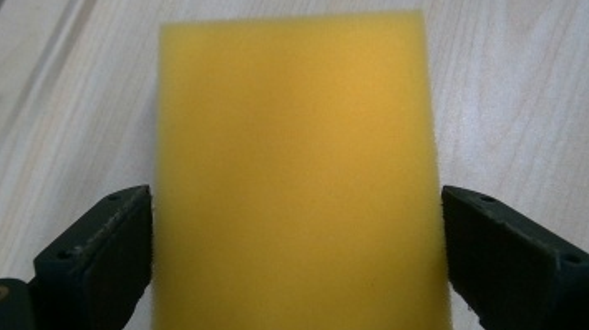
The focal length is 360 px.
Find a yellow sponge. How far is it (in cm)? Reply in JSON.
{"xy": [302, 276], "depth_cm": 8.3}
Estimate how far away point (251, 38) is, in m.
0.09
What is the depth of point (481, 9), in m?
0.13
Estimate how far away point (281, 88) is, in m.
0.09
